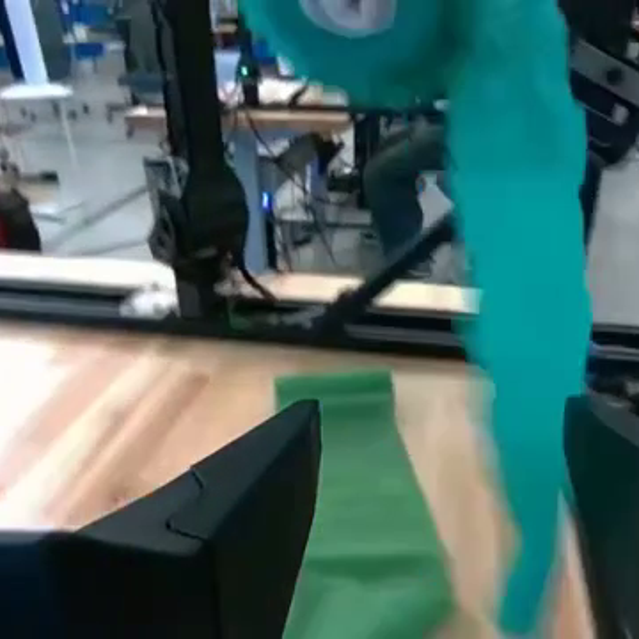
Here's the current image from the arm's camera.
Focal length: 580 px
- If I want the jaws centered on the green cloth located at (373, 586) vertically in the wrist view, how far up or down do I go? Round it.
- Estimate: 22 cm down.
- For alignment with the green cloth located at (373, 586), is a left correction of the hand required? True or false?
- true
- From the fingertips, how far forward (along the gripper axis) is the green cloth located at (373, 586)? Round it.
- 18 cm along the approach axis.
